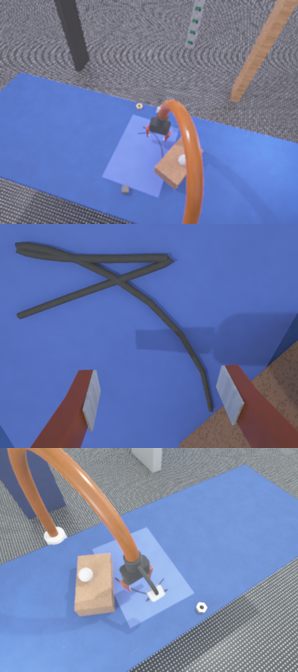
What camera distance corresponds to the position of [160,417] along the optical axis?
22.4cm

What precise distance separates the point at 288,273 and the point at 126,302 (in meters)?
0.110

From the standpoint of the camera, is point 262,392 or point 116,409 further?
point 116,409

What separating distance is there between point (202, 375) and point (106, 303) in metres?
0.105

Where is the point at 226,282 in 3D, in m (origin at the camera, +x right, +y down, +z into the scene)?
(0.053, -0.036, 0.134)

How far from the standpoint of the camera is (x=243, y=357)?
17.1 cm

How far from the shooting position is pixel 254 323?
151 millimetres

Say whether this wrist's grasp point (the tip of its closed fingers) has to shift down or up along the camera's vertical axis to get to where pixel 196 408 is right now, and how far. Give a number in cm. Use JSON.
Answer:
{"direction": "down", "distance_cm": 5.1}

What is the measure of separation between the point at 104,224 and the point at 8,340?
12.8 cm

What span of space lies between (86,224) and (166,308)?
0.074 metres

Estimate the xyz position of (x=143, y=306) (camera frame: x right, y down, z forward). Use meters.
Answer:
(-0.004, -0.022, 0.146)

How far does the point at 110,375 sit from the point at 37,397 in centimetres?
9.0

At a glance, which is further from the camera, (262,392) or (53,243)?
(262,392)

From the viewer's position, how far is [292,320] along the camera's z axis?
0.148 meters

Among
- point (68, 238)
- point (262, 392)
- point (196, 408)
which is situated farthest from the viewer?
point (196, 408)

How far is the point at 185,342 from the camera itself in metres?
0.157

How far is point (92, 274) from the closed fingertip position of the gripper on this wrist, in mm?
83

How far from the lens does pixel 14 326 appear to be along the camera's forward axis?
0.524 ft

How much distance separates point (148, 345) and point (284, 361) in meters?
0.112

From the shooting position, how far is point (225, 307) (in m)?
0.144

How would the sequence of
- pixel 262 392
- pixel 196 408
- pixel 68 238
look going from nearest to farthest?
pixel 68 238
pixel 262 392
pixel 196 408

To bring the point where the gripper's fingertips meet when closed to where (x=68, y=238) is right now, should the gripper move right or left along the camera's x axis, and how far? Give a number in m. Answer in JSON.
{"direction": "left", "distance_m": 0.056}

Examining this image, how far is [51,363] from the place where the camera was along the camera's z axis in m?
0.182

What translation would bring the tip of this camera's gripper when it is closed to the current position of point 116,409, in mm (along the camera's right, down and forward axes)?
(-43, 54, 91)

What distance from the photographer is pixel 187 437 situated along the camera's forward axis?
0.244 m

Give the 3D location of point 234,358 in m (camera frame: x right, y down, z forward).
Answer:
(0.074, 0.020, 0.172)
